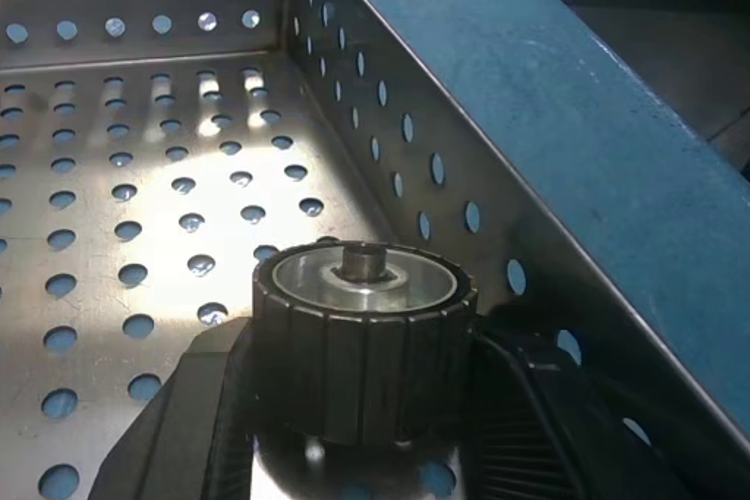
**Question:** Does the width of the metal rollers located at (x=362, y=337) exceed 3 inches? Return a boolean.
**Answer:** False

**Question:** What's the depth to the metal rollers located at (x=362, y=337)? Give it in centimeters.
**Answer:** Around 9.0 centimeters.

